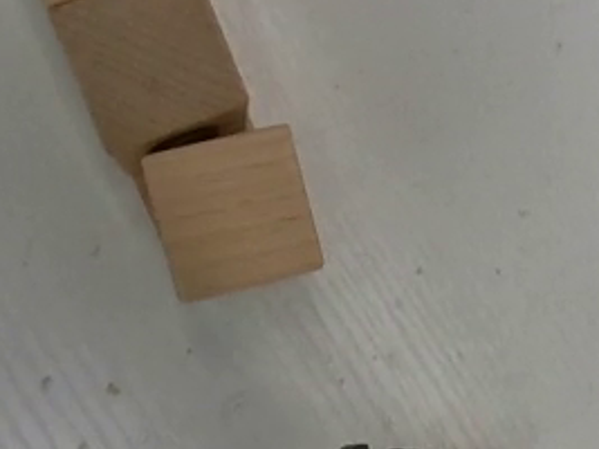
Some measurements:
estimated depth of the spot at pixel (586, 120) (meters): 0.225
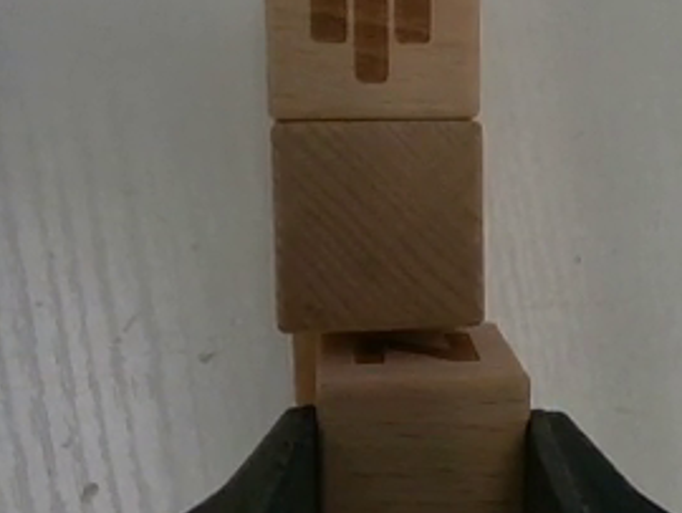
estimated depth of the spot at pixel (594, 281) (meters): 0.183
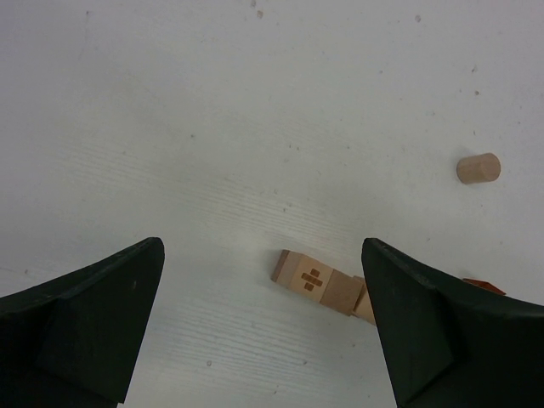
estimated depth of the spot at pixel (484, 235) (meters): 0.376
